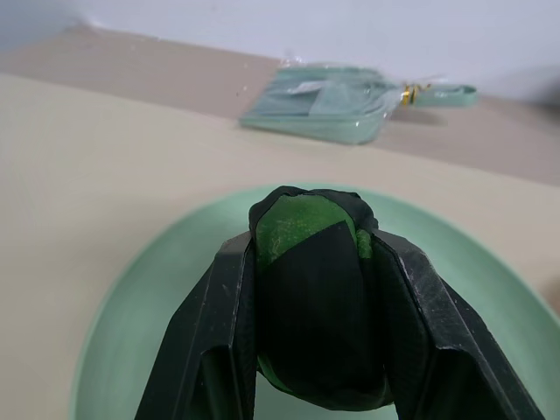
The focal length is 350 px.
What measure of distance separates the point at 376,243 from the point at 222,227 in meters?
0.111

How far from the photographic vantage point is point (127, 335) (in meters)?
0.132

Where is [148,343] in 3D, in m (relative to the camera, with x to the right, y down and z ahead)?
(-0.050, 0.051, 0.132)

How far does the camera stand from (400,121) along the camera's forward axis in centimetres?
33.5

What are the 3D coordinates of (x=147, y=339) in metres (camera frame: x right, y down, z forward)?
(-0.051, 0.050, 0.133)

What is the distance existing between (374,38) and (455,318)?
1.356 feet

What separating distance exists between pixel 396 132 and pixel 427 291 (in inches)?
10.97

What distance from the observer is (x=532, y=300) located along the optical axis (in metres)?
0.158

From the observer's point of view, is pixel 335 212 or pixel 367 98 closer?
pixel 335 212

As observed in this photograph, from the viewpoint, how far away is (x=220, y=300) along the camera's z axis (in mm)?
65

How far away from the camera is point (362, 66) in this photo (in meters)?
0.421

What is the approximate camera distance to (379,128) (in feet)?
1.001

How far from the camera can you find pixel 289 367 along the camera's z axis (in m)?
0.073

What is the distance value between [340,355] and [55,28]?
0.592m

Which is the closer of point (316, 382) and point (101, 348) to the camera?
point (316, 382)

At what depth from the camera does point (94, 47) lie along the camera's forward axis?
0.420 m

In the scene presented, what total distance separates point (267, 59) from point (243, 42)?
37 millimetres

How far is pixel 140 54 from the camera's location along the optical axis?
413 mm

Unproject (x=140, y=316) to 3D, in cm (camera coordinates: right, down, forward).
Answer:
(-5.6, 4.2, 13.9)

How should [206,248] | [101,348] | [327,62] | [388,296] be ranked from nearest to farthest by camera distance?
[388,296] → [101,348] → [206,248] → [327,62]

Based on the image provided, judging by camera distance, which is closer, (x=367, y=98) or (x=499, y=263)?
(x=499, y=263)

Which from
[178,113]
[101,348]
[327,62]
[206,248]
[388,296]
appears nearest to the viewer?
[388,296]

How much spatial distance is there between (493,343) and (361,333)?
0.077ft
